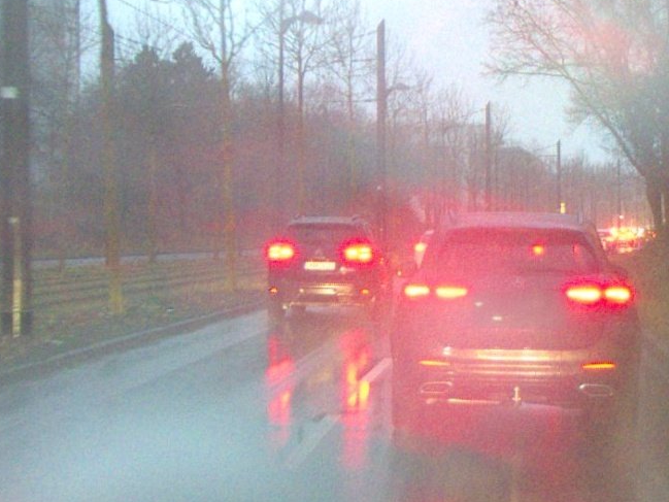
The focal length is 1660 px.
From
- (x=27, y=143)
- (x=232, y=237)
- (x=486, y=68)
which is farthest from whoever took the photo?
(x=232, y=237)

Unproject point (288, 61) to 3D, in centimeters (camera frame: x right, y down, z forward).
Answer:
(-121, -476, 4417)

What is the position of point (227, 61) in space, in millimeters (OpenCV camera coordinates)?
(-2172, -3679, 34249)

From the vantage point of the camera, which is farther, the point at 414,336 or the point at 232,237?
the point at 232,237

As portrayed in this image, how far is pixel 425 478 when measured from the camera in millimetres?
11305

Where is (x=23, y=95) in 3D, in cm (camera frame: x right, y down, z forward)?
(-358, -171, 1969)

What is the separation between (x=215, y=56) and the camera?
3435 cm

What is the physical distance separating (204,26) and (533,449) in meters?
23.5

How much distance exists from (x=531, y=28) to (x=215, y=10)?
1479 cm

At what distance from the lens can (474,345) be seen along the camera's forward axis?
37.5 feet

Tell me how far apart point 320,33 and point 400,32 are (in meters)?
22.8

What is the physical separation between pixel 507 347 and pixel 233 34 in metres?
23.4

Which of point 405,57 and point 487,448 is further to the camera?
point 405,57

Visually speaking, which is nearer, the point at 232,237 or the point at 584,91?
the point at 584,91

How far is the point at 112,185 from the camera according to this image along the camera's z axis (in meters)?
25.2

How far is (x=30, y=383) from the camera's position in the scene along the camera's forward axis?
16.4 metres

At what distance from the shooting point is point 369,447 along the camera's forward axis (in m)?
11.5

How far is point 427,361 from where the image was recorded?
11459 millimetres

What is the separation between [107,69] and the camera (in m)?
25.2

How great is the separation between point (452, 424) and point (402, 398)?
0.38m

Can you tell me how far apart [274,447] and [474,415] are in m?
1.37

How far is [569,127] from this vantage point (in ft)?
68.3

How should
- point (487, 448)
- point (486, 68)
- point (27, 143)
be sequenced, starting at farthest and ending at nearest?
point (486, 68) → point (27, 143) → point (487, 448)
